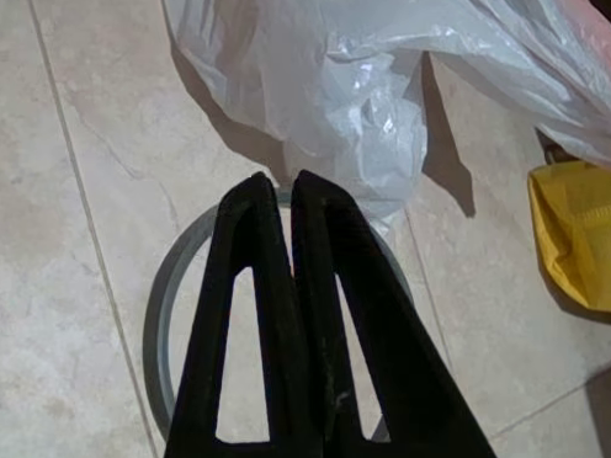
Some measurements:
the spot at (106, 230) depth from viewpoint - 56 centimetres
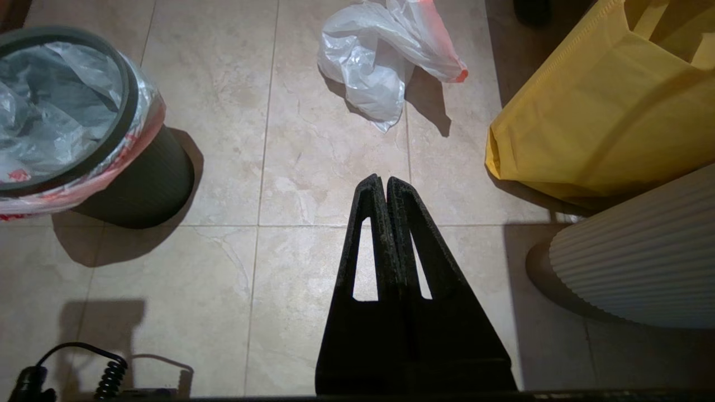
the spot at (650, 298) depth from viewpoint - 44 centimetres
